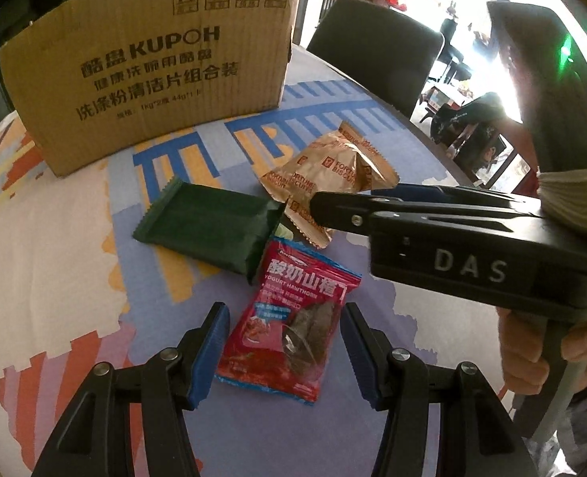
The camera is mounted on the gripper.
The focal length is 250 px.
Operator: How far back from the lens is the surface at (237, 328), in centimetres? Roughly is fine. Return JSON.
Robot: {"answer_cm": 11}
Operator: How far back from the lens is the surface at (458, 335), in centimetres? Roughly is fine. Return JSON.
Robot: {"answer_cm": 13}
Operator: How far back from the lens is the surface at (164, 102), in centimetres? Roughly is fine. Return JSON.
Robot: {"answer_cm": 15}
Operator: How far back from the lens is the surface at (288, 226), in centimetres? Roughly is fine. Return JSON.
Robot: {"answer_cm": 15}
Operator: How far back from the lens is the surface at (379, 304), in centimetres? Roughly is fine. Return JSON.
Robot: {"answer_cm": 14}
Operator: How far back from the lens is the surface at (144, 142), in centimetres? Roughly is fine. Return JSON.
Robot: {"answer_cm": 17}
